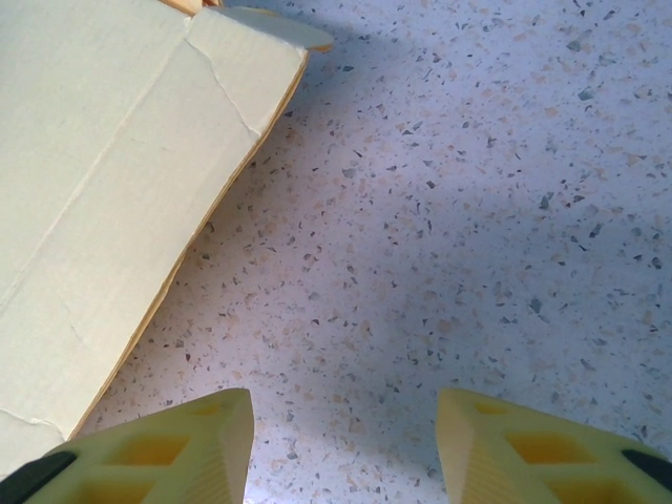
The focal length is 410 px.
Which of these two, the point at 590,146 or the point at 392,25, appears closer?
the point at 590,146

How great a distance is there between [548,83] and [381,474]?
5.22 inches

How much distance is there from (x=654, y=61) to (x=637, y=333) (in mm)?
83

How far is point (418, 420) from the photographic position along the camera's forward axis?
0.12 meters

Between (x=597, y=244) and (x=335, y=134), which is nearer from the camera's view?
(x=597, y=244)

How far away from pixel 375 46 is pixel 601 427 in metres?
0.14

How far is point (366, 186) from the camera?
138 mm

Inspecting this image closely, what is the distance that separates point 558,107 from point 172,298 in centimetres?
14.4

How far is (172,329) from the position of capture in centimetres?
14.4

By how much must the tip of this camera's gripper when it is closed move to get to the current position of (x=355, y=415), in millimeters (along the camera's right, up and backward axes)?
(4, -15, -34)

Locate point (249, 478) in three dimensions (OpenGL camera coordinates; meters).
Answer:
(-0.028, -0.071, -0.130)

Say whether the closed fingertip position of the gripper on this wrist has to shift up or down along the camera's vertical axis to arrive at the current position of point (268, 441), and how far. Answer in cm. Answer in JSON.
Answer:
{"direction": "down", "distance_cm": 2.5}

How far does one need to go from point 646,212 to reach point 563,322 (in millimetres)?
40

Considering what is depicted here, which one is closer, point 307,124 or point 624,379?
point 624,379

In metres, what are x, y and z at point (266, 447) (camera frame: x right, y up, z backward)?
(-0.023, -0.061, -0.131)

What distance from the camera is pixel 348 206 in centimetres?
13.8

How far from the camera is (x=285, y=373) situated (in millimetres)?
134

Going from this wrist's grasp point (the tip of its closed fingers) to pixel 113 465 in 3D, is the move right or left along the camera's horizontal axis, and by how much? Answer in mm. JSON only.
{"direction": "left", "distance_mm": 35}

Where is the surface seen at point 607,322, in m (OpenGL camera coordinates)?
(0.077, -0.019, -0.116)

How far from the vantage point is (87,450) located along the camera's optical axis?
0.06m

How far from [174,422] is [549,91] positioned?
13.9 cm

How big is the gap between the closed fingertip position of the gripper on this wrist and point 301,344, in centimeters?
4.3

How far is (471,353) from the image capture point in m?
0.12

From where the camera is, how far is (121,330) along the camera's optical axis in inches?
4.54

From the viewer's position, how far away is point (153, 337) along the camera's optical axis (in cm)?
14.6
